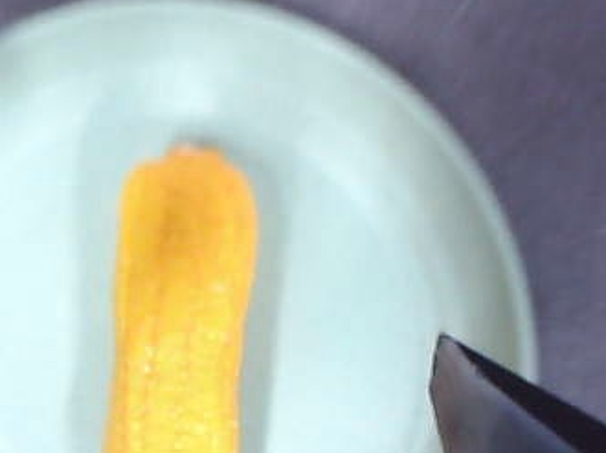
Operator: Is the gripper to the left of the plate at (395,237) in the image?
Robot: Yes
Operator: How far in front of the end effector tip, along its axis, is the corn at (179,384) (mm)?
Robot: Around 63 mm forward.
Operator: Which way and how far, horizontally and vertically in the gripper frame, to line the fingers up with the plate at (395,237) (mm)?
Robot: Shift 61 mm right and 27 mm down.
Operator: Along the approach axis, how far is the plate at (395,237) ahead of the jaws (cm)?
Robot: 10.8 cm from the fingertips.
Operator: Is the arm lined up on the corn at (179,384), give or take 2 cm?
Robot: No
